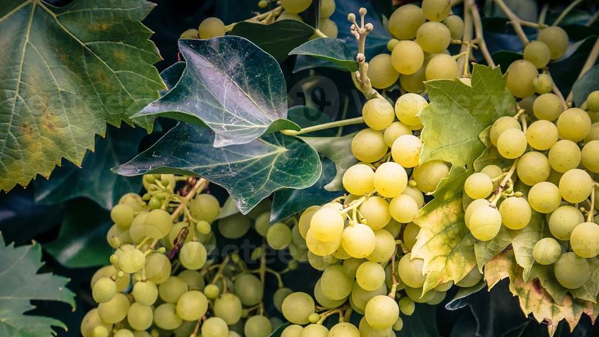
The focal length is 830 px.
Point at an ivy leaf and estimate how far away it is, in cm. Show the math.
Position in the image: (231, 162)
Endpoints: (117, 167), (320, 171)
Apparent size = √((320 - 117)² + (171 - 167)²) = 203 px
Physical size ≈ 8.9 cm
Depth = focal length · physical size / apparent size = 830 · 8.9 / 203 = 36.4 cm
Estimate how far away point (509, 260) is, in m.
0.354
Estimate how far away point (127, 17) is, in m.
0.377
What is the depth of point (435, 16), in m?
0.376
